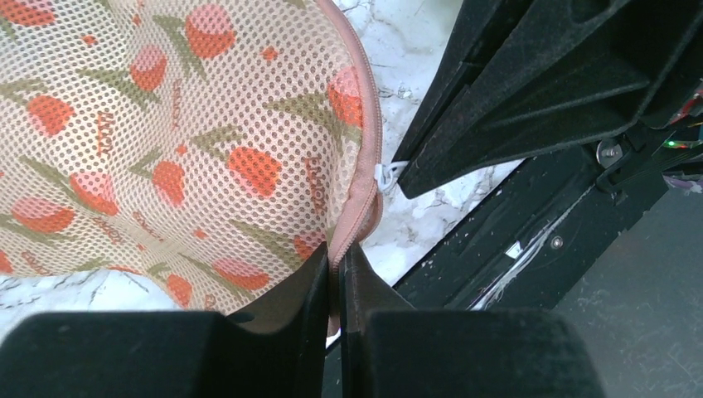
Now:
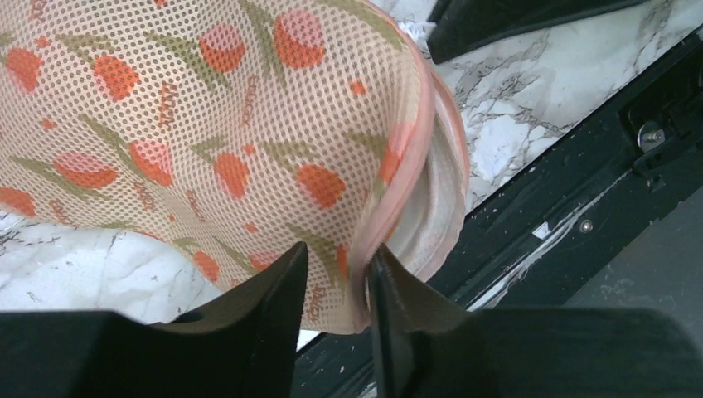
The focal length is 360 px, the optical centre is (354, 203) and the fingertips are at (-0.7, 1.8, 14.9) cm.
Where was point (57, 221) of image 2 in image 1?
[35, 273]
